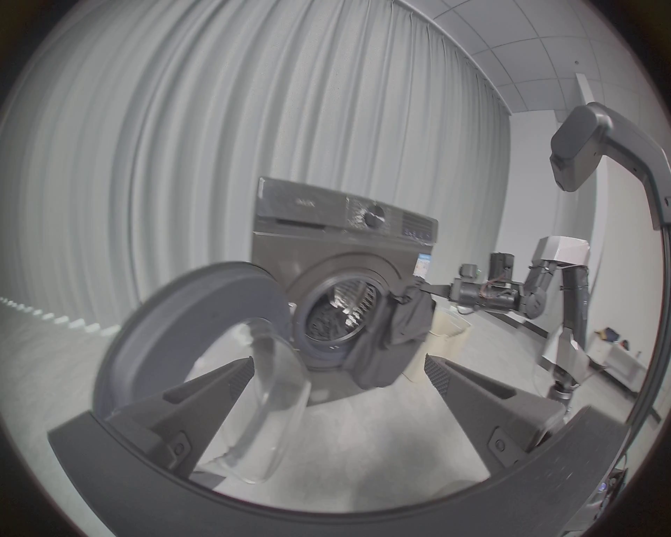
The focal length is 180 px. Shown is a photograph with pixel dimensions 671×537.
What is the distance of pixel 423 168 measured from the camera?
1121 millimetres

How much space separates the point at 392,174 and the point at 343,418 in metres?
1.347

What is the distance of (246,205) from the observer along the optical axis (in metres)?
0.809

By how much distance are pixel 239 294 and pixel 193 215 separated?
2.589ft

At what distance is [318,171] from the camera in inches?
35.57

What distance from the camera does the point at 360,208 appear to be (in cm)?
45.9

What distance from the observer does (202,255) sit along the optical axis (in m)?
0.790

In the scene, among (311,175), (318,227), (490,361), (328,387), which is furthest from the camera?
(490,361)

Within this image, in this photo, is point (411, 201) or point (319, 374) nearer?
point (319, 374)

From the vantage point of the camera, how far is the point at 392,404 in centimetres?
73.3

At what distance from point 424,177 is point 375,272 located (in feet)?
3.387

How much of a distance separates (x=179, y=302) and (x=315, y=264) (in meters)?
0.342

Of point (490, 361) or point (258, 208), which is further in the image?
point (490, 361)

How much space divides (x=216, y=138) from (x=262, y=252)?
2.323 feet

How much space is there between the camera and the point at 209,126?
59.4 cm

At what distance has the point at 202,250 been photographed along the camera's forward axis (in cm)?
78.4

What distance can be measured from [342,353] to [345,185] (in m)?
0.869

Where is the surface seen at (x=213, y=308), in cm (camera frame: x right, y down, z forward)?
(-13.9, 4.6, 18.1)

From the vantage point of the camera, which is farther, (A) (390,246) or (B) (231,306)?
(A) (390,246)

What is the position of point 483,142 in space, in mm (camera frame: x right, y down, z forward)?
(1501, -1273, 1270)

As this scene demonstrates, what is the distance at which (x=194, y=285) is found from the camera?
0.164m

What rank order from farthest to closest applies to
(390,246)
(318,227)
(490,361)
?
(490,361) > (390,246) > (318,227)

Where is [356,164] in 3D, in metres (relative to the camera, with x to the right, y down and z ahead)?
(0.122, -0.599, 0.961)
